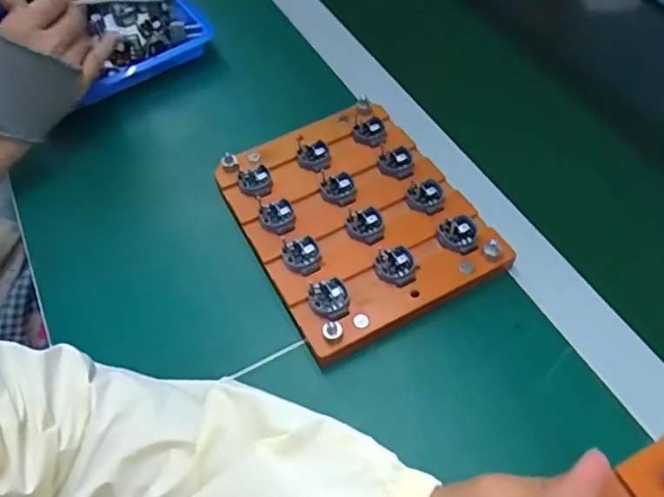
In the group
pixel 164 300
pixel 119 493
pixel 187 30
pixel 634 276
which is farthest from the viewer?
pixel 634 276

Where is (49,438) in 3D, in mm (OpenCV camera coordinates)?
(-132, 88, 271)

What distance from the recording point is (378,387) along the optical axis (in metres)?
0.37

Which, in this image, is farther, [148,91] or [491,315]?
[148,91]

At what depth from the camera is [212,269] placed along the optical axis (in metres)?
0.46

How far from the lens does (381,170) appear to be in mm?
443

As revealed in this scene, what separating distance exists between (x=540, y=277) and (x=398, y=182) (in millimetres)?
988

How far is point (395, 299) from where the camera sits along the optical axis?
378 mm

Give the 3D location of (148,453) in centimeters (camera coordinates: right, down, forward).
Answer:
(-9.1, 10.1, 28.7)

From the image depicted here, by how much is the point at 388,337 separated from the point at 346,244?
0.233 feet

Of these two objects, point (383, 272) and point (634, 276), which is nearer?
point (383, 272)

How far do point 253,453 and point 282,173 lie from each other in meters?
0.24

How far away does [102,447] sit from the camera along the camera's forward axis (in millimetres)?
287

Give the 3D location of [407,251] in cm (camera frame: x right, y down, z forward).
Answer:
(5.1, 0.2, 39.7)

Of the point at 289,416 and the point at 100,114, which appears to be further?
the point at 100,114

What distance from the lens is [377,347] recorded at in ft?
1.25

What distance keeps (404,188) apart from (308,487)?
235 millimetres

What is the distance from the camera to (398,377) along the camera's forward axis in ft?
1.22

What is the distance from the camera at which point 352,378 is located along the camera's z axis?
37.6 cm

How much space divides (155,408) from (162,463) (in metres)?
0.03

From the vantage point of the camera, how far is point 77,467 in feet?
0.94

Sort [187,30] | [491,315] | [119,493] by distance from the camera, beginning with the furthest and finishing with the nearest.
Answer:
[187,30] → [491,315] → [119,493]

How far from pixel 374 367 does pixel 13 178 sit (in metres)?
0.33
